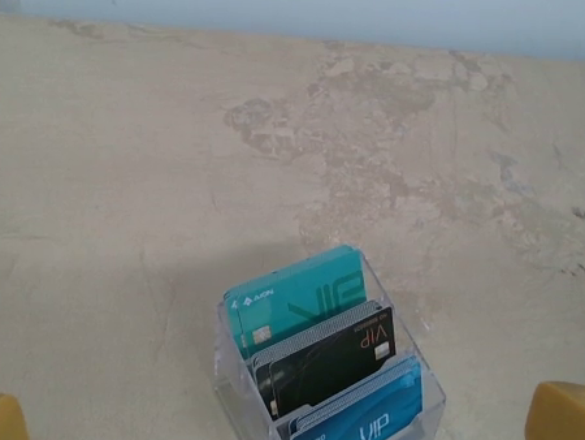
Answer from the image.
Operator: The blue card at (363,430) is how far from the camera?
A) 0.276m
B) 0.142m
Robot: A)
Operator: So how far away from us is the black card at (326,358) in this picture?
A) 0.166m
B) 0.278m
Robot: B)
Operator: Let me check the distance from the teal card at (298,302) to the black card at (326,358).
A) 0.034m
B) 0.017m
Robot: A)
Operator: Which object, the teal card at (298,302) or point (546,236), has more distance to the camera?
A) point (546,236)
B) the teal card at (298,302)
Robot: A)
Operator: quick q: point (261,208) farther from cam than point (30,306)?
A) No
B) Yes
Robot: B)
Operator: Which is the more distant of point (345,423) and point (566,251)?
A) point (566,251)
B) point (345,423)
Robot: A)
